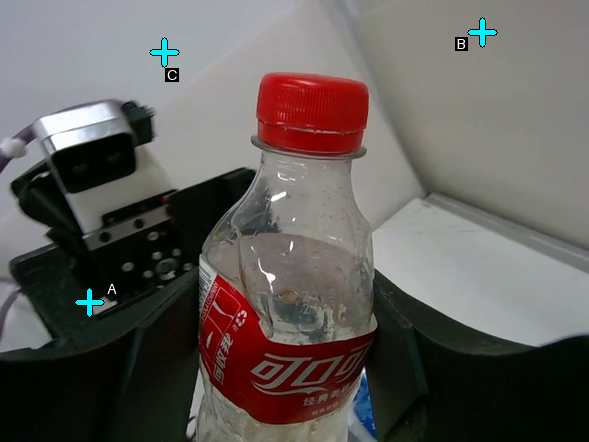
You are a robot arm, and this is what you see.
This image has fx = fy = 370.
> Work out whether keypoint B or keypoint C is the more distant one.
keypoint C
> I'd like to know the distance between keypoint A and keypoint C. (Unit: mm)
650
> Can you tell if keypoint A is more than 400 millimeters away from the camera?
no
